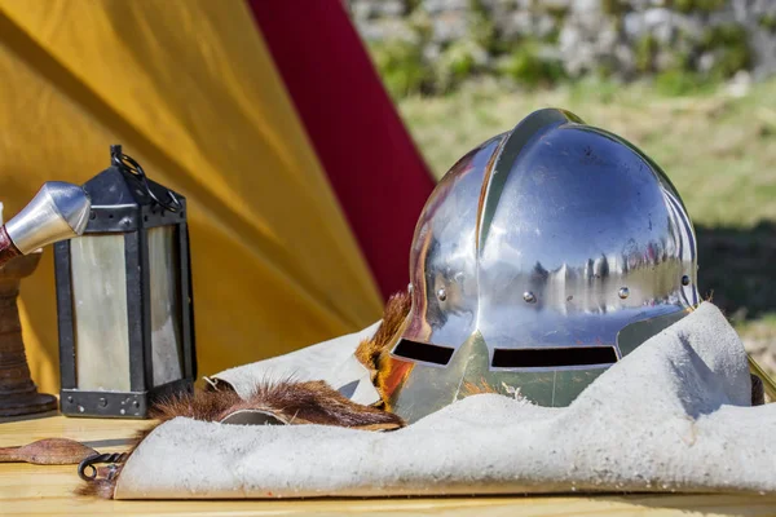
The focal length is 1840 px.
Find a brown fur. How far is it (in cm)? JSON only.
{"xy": [268, 401], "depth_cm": 160.9}
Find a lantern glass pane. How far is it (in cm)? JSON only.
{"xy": [164, 304], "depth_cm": 183.9}
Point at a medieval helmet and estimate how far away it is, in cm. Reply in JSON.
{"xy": [538, 266], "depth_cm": 163.5}
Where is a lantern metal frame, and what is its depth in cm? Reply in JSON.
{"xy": [137, 295], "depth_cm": 179.6}
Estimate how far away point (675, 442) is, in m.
1.419
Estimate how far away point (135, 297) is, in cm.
179.7
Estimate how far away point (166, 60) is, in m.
2.328
